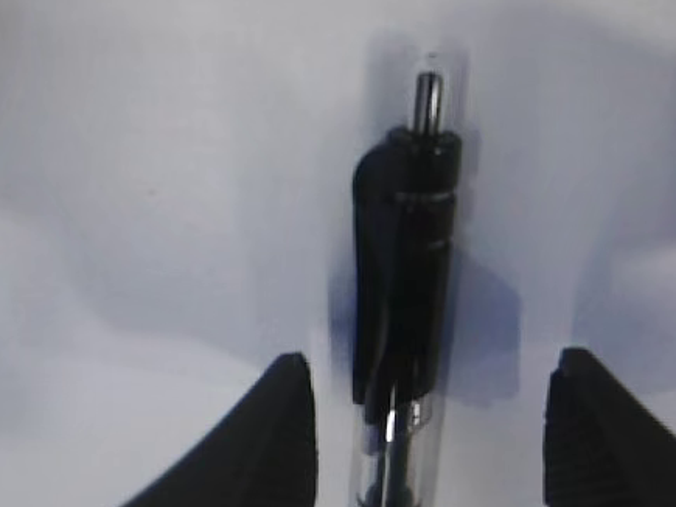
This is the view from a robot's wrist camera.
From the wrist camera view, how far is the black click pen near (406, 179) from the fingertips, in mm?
roughly 32 millimetres
